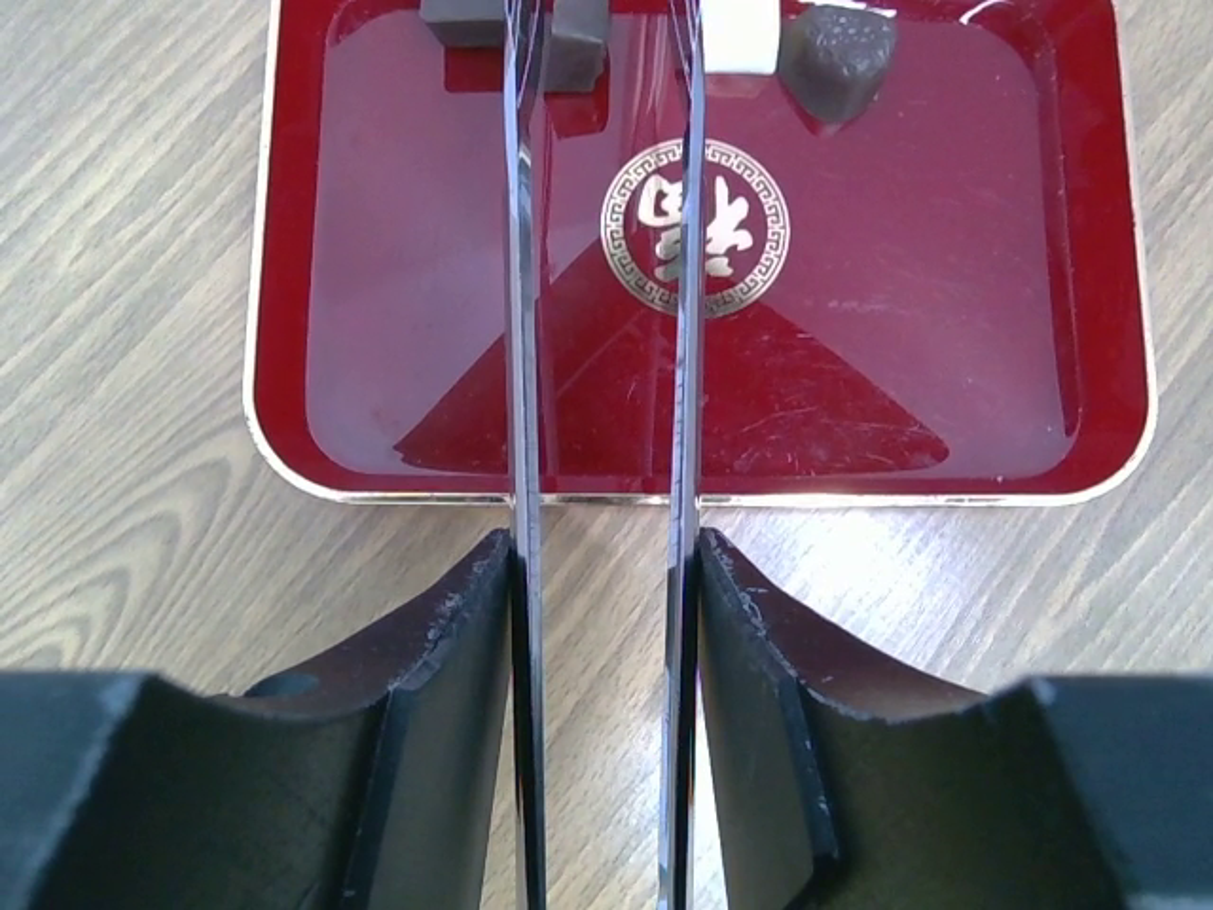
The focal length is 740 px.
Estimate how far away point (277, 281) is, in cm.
19.9
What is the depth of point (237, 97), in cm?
22.1
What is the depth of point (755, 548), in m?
0.208
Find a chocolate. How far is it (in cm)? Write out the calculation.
Pixel: (836, 52)
Edge pixels: (780, 59), (888, 70)
Size in the image = √((888 − 780)² + (70 − 59)²) = 109 px
Actual size ≈ 3.1 cm
Depth = focal length × actual size ÷ size in the image = 740 × 3.1 ÷ 109 = 21.0 cm
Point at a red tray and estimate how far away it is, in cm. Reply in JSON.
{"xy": [929, 332], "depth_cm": 21.4}
